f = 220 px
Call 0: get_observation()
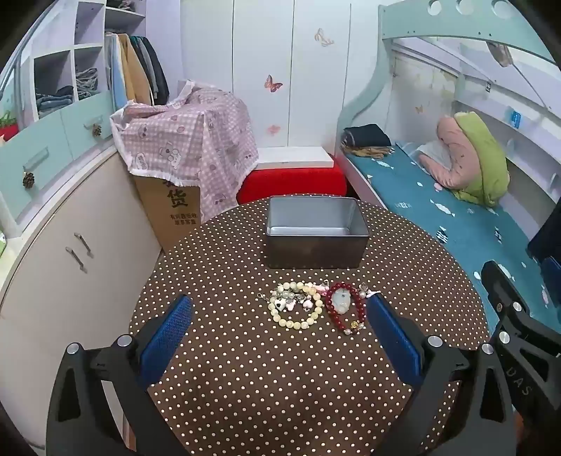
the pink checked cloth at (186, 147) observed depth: 762 millimeters
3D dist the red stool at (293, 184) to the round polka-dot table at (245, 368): 1300 millimeters
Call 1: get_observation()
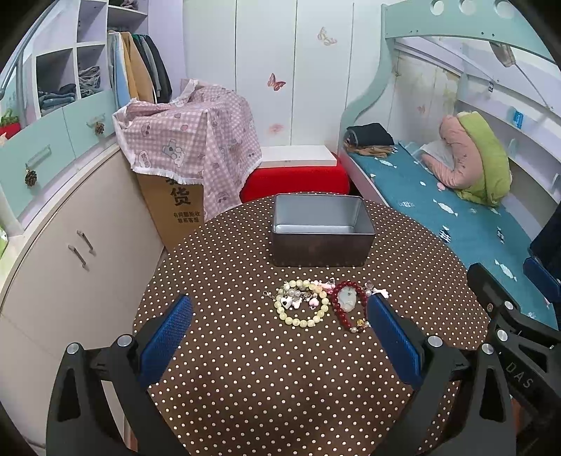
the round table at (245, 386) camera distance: 198 millimeters
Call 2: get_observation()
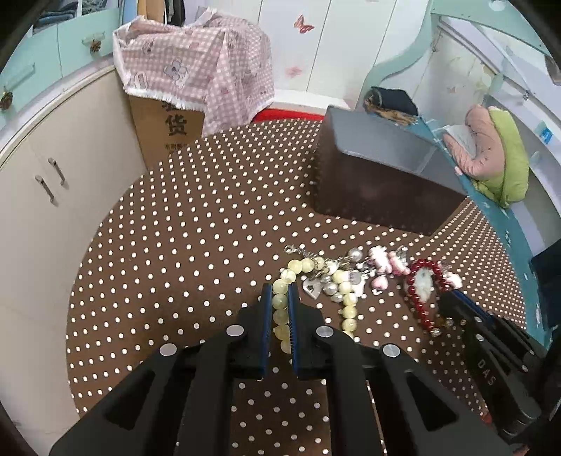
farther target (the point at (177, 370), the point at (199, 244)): The point at (199, 244)
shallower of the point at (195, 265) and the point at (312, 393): The point at (312, 393)
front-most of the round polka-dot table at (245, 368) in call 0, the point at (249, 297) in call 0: The round polka-dot table at (245, 368) in call 0
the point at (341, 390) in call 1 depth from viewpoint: 191 millimeters
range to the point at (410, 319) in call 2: 148 millimeters
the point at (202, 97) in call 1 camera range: 1069 millimeters
